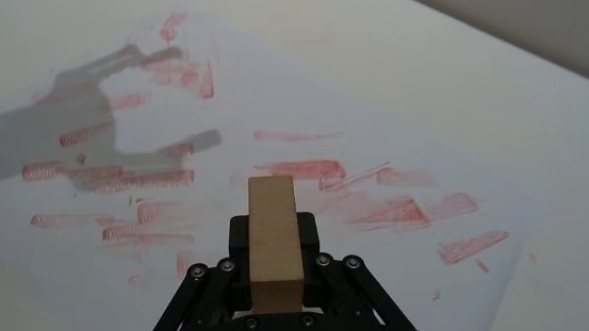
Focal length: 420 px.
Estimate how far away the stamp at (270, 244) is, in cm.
14.8
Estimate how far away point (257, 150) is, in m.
0.25
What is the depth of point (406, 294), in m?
0.20
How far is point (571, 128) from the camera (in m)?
0.27
